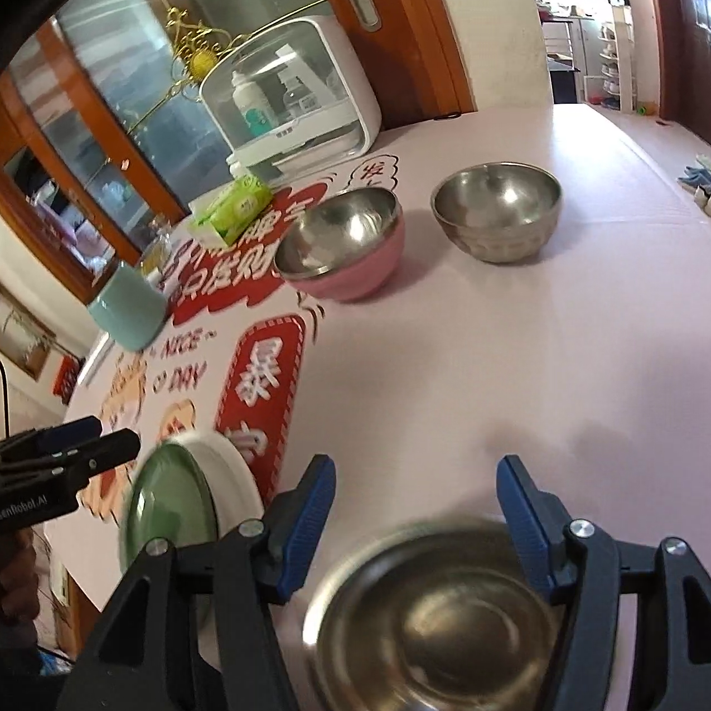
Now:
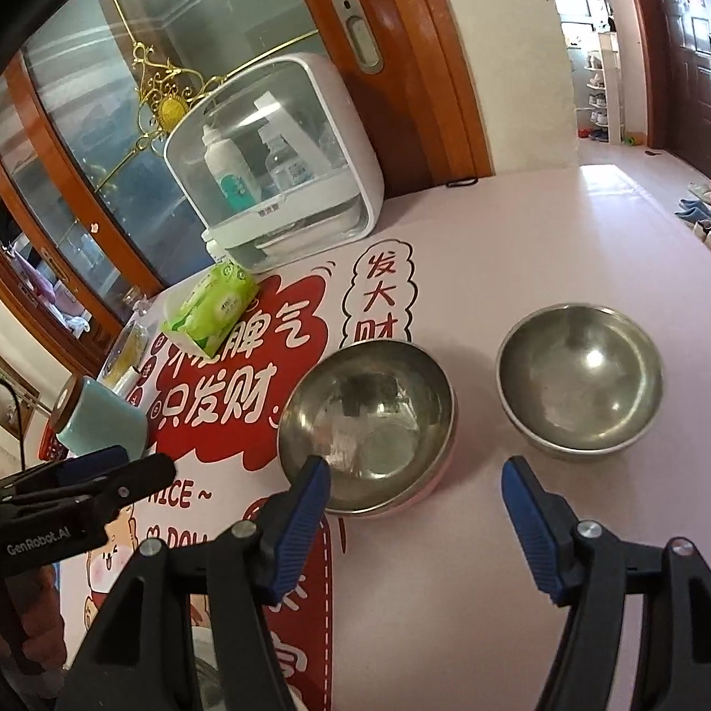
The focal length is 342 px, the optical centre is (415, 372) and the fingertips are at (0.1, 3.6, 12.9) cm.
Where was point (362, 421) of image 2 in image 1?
[338, 239]
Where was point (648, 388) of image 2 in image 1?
[548, 203]
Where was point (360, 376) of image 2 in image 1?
[339, 210]
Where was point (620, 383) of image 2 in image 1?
[529, 207]
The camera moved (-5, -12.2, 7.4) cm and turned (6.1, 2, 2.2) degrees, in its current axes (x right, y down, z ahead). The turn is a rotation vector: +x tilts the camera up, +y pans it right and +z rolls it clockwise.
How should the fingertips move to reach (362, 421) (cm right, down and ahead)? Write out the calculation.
Match in image 1: (338, 239)
Lens distortion: too large to triangulate
Depth by eye ≈ 23.4 cm
Right of the camera = (x − centre x) × depth ÷ focal length = (362 − 415) × 23.4 ÷ 342 = -3.6 cm
Down from the camera = (y − centre y) × depth ÷ focal length = (421 − 372) × 23.4 ÷ 342 = 3.4 cm
From the fingertips = (right, down, depth) − fingertips = (-3.6, 3.4, 23.4) − (0.1, 3.6, 12.9) = (-3.7, -0.2, 10.5) cm
Between the fingers? no
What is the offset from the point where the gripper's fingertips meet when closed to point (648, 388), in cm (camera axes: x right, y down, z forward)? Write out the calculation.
Match in image 1: (548, 203)
Lens distortion: too large to triangulate
Depth by eye ≈ 17.6 cm
Right of the camera ≈ 14.5 cm
Down from the camera ≈ 1.0 cm
From the fingertips = (right, down, depth) − fingertips = (14.5, 1.0, 17.6) − (0.1, 3.6, 12.9) = (14.4, -2.6, 4.7) cm
Between the fingers? no
